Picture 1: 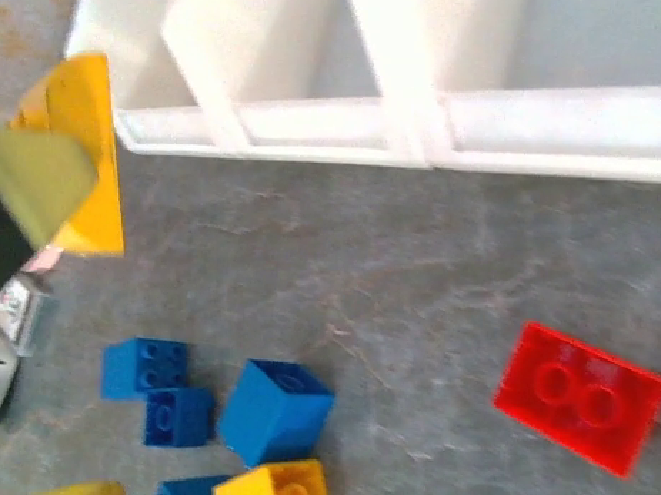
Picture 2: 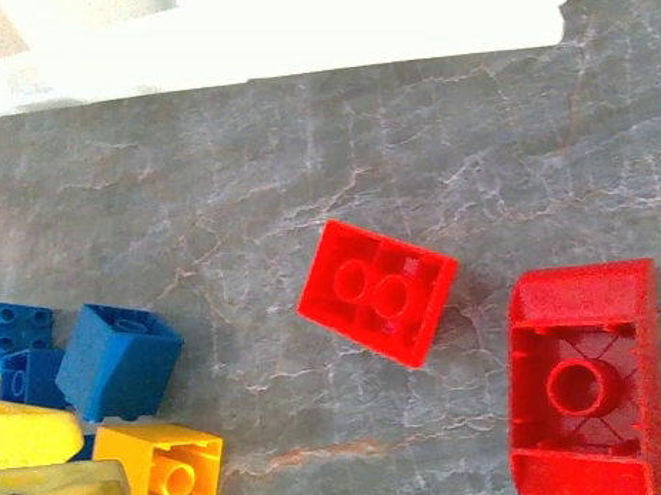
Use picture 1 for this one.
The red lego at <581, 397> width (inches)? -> ~1.3 inches
